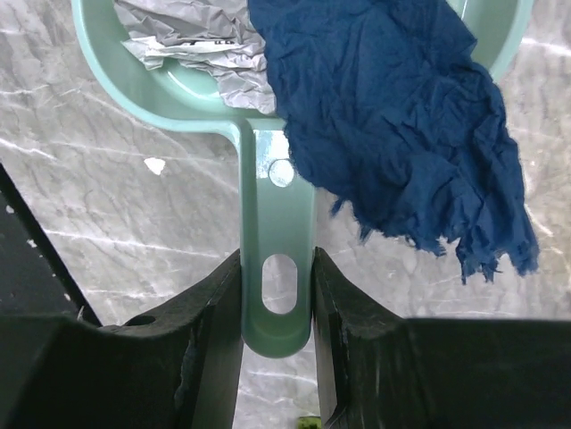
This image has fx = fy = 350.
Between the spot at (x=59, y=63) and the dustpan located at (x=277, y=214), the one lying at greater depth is the spot at (x=59, y=63).
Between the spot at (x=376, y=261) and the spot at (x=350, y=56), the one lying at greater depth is the spot at (x=376, y=261).
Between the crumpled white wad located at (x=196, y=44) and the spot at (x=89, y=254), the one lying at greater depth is the spot at (x=89, y=254).
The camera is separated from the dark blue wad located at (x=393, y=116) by 4 inches.
